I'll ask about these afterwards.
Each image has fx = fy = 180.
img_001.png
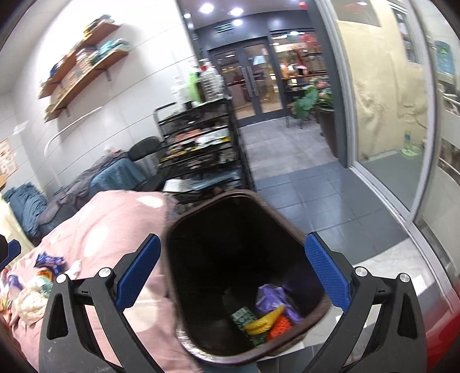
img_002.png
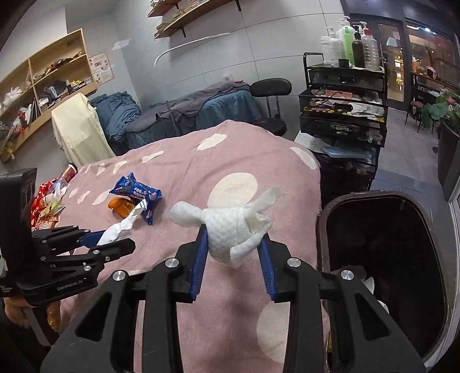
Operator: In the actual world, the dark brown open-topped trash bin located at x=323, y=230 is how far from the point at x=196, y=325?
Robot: That's roughly 19.8 centimeters.
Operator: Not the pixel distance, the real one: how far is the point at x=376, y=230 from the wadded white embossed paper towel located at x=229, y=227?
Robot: I get 33.6 centimeters.
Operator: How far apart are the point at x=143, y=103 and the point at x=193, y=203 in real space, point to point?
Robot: Around 301.4 centimeters, point to point.
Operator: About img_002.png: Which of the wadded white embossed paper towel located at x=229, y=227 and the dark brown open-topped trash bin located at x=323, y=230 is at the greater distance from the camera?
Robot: I think the dark brown open-topped trash bin.
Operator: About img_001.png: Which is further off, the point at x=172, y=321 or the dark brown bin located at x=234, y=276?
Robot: The dark brown bin located at x=234, y=276 sits farther back.
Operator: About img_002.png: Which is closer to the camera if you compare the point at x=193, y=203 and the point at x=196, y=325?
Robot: That's the point at x=196, y=325.
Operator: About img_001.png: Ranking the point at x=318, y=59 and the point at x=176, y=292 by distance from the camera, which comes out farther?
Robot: The point at x=318, y=59, it's more distant.
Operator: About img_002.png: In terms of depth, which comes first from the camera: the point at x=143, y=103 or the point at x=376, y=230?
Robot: I'd say the point at x=376, y=230.
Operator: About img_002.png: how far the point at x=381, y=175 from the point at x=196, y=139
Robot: Best guess: 153.5 centimeters.
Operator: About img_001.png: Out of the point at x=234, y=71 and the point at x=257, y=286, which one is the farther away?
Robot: That's the point at x=234, y=71.
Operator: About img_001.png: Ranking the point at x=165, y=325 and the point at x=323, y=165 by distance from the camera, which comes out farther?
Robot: The point at x=323, y=165 is further.
